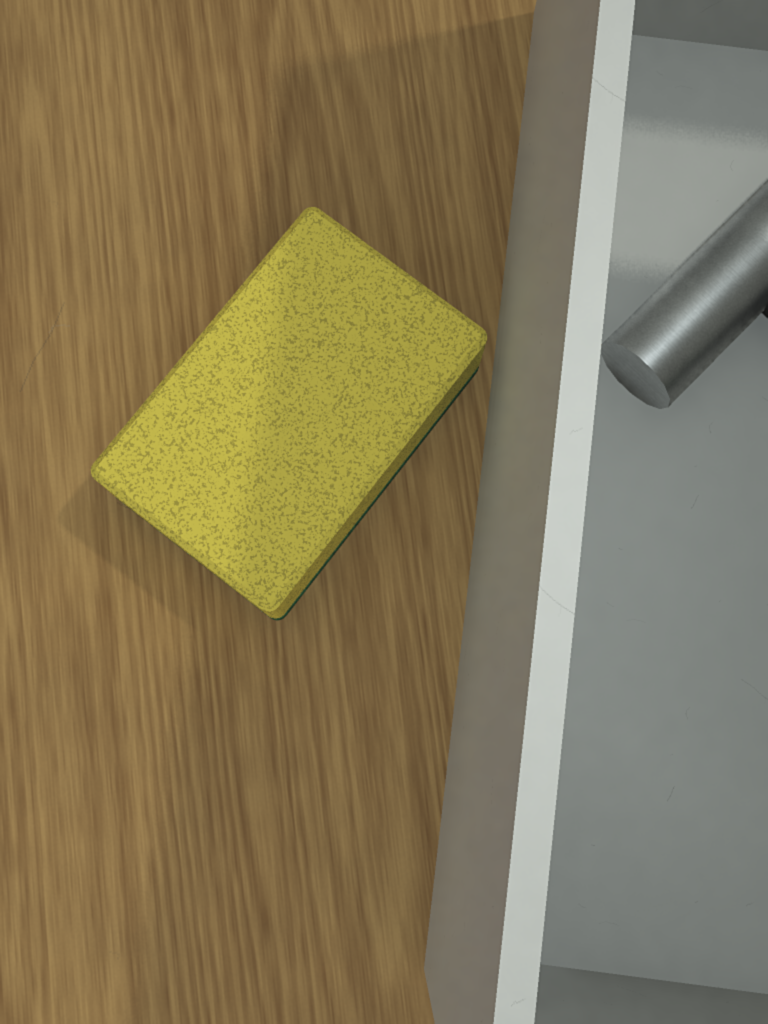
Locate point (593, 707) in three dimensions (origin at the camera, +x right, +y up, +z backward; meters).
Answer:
(0.061, -0.057, -0.345)

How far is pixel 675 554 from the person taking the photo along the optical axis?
353 mm

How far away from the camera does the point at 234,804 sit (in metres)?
0.34

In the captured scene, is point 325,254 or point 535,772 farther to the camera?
point 325,254

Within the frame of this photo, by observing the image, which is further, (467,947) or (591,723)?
(591,723)

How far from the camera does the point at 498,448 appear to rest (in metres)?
0.30

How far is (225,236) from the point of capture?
37.2 cm

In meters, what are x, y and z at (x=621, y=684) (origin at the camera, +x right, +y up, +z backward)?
(0.070, -0.051, -0.346)

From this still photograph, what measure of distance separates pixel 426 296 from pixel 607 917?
7.22 inches

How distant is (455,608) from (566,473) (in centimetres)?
17.0

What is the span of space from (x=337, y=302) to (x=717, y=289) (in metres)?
0.11

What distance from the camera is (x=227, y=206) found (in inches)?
14.72

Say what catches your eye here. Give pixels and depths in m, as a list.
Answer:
- sponge (292,412): 0.329 m

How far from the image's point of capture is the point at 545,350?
0.713ft

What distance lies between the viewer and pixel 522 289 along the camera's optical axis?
289mm

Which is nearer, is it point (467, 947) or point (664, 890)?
point (467, 947)

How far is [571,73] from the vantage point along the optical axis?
23.4 cm

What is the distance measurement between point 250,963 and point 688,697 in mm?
147
